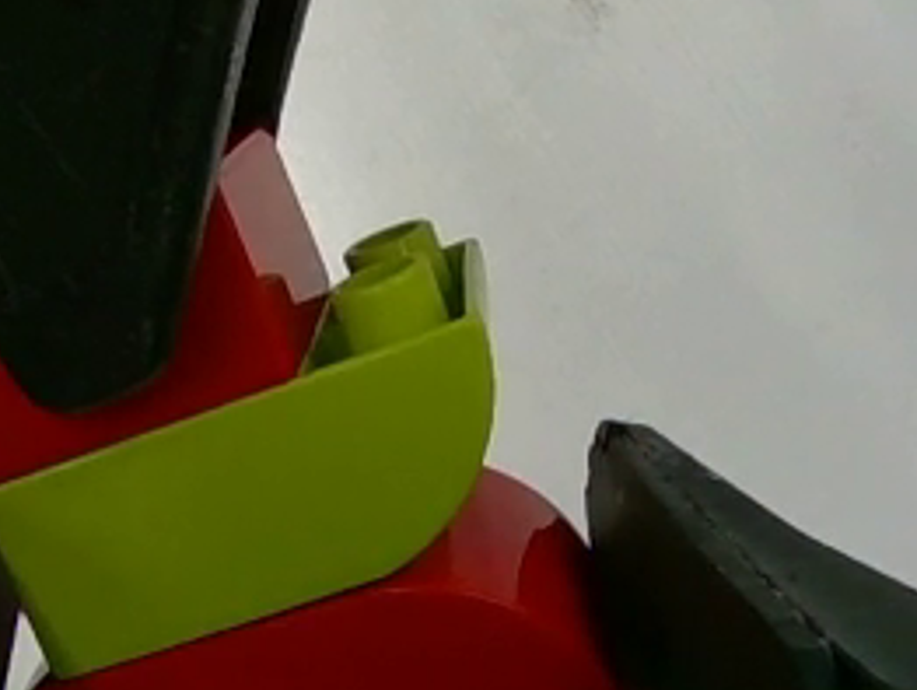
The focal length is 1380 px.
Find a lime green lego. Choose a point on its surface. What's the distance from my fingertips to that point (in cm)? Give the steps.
Where the fingertips would meet: pixel (303, 454), depth ≈ 14.9 cm
Lime green lego: pixel (288, 495), depth ≈ 11.6 cm
Ahead = object depth - fingertip depth = 11.6 - 14.9 = -3.3 cm
Right of the fingertips ≈ -0.1 cm
Down from the fingertips ≈ -0.1 cm
Total distance = √(ahead² + right² + down²) = √((-3.3)² + (-0.1)² + (-0.1)²) = 3.3 cm
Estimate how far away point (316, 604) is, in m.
0.119
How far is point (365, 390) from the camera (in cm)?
11.3
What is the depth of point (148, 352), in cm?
11.0
